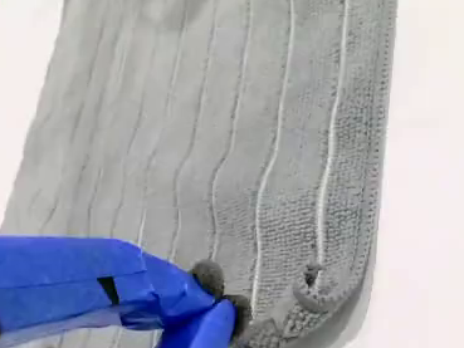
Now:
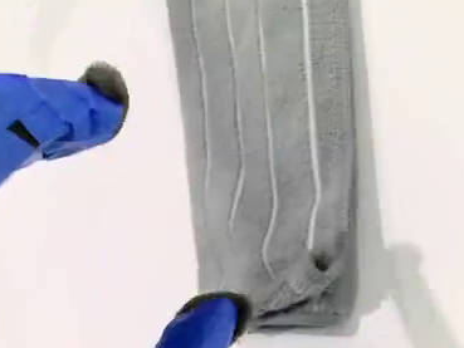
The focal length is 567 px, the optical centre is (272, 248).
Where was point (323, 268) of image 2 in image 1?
moved
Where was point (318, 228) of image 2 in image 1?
moved
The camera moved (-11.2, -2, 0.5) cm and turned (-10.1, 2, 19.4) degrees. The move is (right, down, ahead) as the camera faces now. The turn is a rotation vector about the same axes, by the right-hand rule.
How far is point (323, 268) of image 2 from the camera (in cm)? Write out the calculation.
Match in image 1: it moved, so can't triangulate
Estimated depth ≈ 21.9 cm
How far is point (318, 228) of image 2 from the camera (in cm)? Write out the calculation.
Match in image 1: it moved, so can't triangulate
Estimated depth ≈ 21.9 cm
